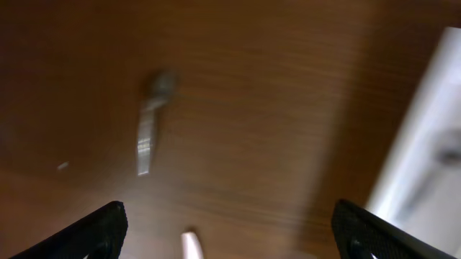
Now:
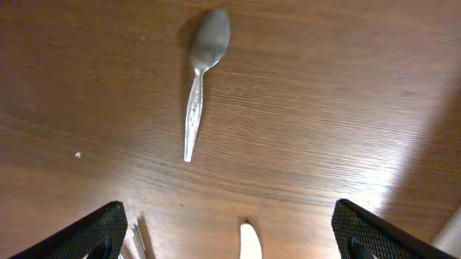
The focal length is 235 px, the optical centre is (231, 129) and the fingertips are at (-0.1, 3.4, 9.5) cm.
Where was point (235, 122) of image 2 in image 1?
[181, 146]
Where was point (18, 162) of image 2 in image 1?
[16, 171]
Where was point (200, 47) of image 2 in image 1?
[153, 93]
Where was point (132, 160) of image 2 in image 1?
[102, 173]
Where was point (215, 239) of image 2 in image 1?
[164, 245]
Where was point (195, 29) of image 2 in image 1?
[152, 81]
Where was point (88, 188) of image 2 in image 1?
[68, 195]
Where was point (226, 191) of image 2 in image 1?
[174, 203]
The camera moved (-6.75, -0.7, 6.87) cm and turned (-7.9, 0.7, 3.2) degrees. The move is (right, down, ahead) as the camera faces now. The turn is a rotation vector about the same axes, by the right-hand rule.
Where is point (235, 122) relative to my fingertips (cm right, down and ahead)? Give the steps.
In image 1: (181, 146)
Lens distortion: small
Corrected for the turn = (181, 146) rotated by (7.9, -0.7, -3.2) degrees = (178, 116)
Parallax in x = 178 - 235 = -57 px
Pixels from centre = 178 - 231 = -53 px
Depth = (focal length * move right - pixels from centre * move ahead) / parallax = (235 * (-6.75) - (-53) * 6.87) / (-57) = (-1586.25 - (-364.11)) / (-57) = -1222.14 / (-57) = 21.4 cm
Right of the camera = (x - centre x) * depth / focal length = (235 - 231) * 21.4 / 235 = 0.4 cm
Down from the camera = (y - centre y) * depth / focal length = (122 - 129) * 21.4 / 235 = -0.6 cm
Offset = (right, down, depth) - fingertips = (0.4, -0.6, 21.4) - (-0.1, 3.4, 9.5) = (0.5, -4.0, 11.9) cm
Between the fingers? no
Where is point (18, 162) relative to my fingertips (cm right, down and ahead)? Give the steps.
In image 1: (16, 171)
Lens distortion: small, but the shift is too small to rely on once the turn is undone
Estimated depth ≈ 24.1 cm
Right of the camera ≈ -22.2 cm
Down from the camera ≈ 3.4 cm
Offset = (right, down, depth) - fingertips = (-22.2, 3.4, 24.1) - (-0.1, 3.4, 9.5) = (-22.1, 0.0, 14.6) cm
Between the fingers? no
